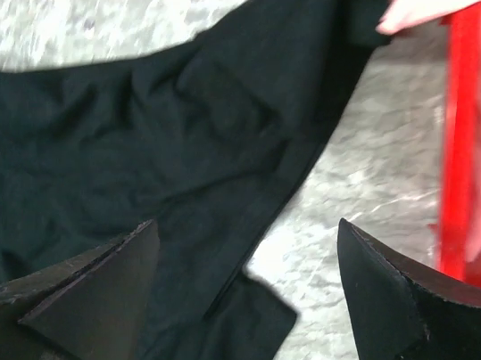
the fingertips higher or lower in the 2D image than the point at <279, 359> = Higher.
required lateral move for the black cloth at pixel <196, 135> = Left.
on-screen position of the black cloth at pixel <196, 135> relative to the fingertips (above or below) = Above.
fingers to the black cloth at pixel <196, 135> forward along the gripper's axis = 13 centimetres.
